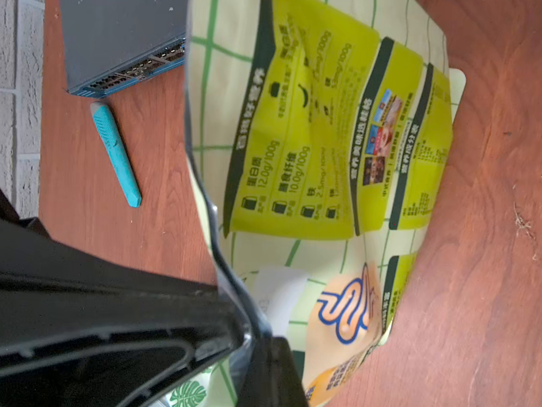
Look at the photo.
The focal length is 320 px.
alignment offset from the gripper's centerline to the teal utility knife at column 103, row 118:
9.5 inches left; 1.6 inches down
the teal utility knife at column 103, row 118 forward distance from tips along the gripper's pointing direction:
14.3 inches
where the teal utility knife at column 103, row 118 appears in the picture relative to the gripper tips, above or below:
above
